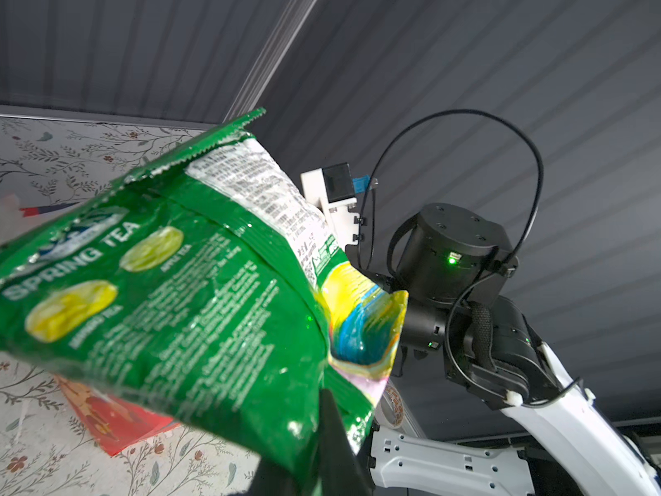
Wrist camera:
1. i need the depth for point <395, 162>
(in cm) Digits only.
62.4
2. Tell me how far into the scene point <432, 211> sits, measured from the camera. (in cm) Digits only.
22.9
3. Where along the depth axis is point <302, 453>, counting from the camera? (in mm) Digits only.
67
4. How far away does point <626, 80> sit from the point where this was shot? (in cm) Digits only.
44.1
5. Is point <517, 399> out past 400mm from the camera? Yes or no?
No.
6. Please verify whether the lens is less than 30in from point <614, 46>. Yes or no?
Yes.
